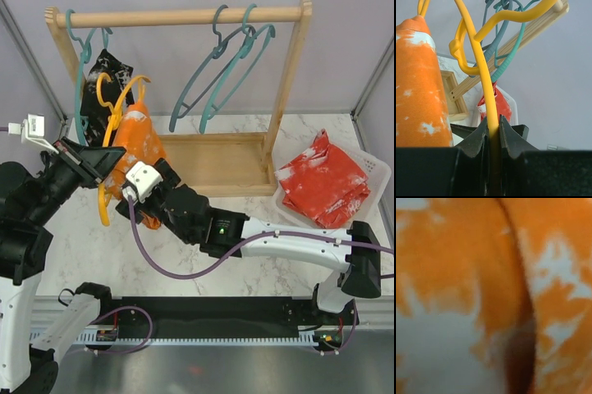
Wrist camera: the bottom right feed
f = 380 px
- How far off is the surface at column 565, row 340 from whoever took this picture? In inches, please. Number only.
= 3.8
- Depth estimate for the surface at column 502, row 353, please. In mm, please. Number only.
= 94
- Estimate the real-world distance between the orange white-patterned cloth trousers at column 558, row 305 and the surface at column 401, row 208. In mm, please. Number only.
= 42
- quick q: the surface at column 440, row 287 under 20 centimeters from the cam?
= Yes.
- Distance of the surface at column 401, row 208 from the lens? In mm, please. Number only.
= 87
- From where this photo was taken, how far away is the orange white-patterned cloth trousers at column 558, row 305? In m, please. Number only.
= 0.093
